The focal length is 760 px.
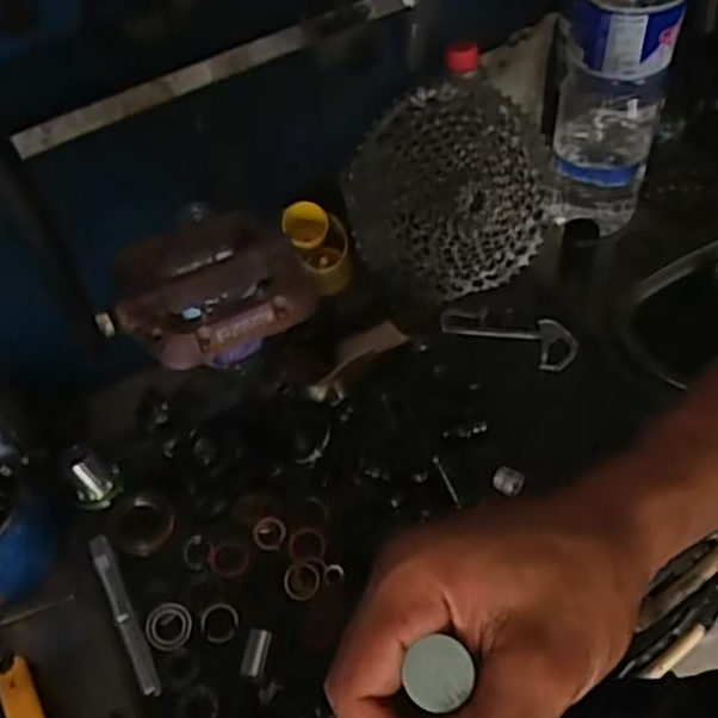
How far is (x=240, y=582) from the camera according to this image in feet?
1.886

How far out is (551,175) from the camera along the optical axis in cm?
73.5

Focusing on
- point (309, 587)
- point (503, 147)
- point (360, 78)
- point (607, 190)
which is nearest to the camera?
point (309, 587)

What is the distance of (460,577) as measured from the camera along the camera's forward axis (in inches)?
9.69

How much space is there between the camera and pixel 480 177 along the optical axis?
67.1 cm

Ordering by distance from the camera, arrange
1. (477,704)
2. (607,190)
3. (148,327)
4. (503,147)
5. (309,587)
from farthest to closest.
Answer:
1. (607,190)
2. (503,147)
3. (309,587)
4. (148,327)
5. (477,704)

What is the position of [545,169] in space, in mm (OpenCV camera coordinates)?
(179, -181, 729)

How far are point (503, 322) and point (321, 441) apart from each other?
213 millimetres

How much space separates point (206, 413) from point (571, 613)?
45.4cm

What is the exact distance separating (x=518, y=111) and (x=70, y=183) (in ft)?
1.308

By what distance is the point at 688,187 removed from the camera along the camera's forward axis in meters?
0.791

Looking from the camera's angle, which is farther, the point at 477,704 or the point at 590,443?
the point at 590,443

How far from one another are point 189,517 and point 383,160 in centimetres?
34.9

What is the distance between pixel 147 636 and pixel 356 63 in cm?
47.2

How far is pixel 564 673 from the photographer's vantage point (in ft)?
0.776

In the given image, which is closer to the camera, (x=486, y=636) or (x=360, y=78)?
(x=486, y=636)

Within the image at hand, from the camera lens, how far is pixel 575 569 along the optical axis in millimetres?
250

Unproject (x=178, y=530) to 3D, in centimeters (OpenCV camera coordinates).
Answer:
(-14.4, 13.6, 60.4)

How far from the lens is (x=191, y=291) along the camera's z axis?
15.57 inches

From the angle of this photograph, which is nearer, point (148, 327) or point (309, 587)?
point (148, 327)

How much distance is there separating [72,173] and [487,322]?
38.2cm

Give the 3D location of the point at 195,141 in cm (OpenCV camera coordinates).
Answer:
(-12.7, -16.9, 59.0)

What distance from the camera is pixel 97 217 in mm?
553
